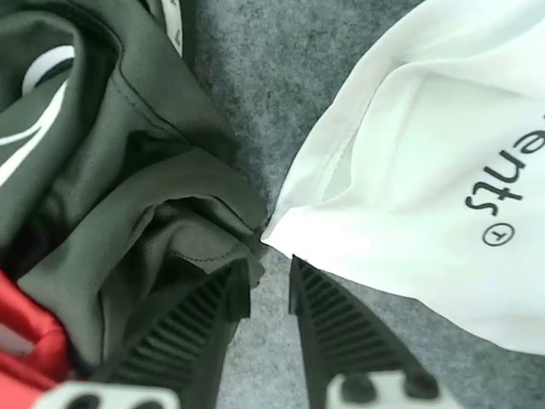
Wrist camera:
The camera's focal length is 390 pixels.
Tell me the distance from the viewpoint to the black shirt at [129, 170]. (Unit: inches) 5 inches
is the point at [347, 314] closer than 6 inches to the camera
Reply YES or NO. YES
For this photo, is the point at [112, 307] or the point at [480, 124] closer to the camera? the point at [112, 307]
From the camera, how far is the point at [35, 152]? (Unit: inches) 4 inches
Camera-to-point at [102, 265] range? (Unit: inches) 4 inches
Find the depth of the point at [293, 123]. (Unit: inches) 6 inches
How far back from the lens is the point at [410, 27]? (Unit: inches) 5 inches
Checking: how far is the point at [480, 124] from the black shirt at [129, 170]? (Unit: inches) 5 inches
